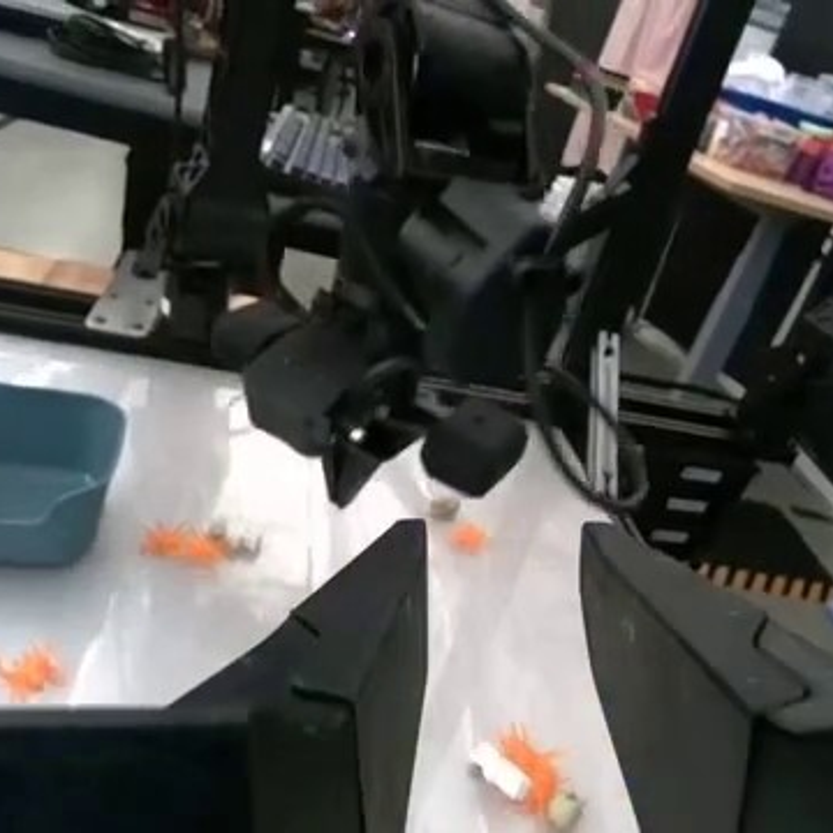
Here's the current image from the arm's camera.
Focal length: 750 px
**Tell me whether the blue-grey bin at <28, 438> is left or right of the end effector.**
Left

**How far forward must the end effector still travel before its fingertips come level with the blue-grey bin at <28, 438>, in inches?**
13.1 in

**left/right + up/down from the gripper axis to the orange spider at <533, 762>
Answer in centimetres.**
3.8 cm to the right, 24.1 cm down

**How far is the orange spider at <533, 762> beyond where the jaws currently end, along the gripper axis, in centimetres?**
20.7 cm

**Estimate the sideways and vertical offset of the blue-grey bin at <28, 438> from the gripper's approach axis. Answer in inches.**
10.5 in to the left, 4.4 in down

